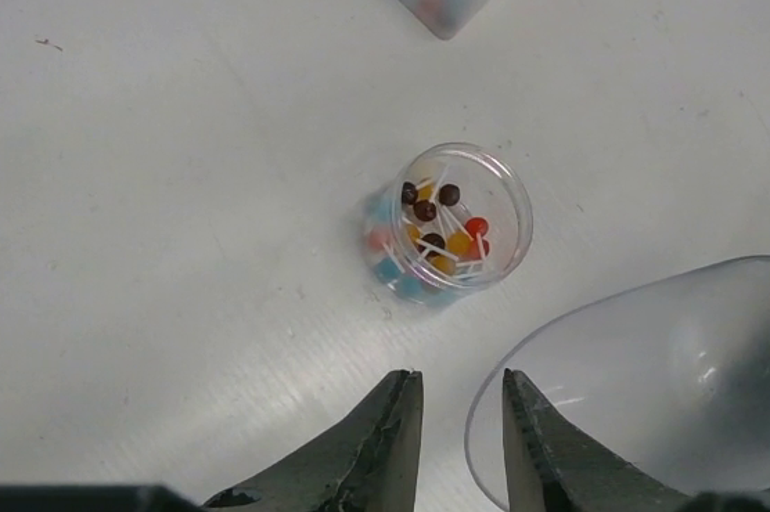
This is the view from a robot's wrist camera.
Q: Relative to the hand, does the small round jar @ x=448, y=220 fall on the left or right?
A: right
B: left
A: B
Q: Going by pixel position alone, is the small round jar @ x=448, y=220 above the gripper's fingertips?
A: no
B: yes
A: B
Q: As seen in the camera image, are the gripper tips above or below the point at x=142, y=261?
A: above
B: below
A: B
